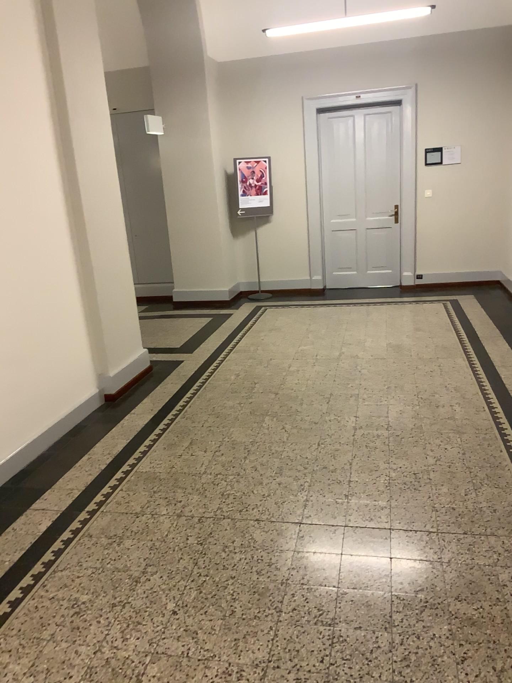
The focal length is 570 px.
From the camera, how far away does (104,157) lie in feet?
14.0

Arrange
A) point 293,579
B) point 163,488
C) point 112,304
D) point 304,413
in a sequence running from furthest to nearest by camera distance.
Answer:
point 112,304
point 304,413
point 163,488
point 293,579

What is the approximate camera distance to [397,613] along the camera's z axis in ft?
6.68

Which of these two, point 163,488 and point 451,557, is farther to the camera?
point 163,488

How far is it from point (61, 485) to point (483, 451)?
231 cm

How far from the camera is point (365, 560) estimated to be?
2.32 meters

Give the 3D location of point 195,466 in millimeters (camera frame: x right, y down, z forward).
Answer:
(-340, 750, 3201)

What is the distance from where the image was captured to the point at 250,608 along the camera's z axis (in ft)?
6.95

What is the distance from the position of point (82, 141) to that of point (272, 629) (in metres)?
3.42

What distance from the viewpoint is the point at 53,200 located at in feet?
12.3

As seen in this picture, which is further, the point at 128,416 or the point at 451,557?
the point at 128,416

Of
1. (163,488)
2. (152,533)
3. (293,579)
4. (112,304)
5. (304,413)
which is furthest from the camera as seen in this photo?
(112,304)

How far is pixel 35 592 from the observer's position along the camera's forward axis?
2.28m

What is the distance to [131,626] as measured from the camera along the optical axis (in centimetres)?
207

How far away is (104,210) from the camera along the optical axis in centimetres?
425

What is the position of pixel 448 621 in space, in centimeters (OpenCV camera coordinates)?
(68, 101, 198)

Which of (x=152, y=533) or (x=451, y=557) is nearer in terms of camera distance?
(x=451, y=557)

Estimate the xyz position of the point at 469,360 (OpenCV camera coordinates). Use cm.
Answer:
(171, 21, 452)

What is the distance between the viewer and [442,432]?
132 inches

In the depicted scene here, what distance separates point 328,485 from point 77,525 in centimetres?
124

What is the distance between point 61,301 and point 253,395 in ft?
4.91

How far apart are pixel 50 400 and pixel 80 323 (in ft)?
2.06

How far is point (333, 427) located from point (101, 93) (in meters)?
2.95
